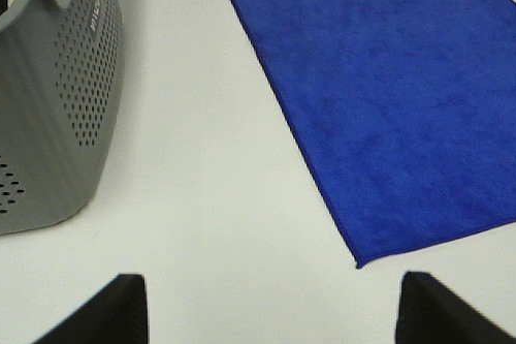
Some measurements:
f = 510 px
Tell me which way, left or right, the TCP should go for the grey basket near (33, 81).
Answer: left
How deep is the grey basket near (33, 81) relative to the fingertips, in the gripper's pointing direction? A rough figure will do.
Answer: roughly 10 in
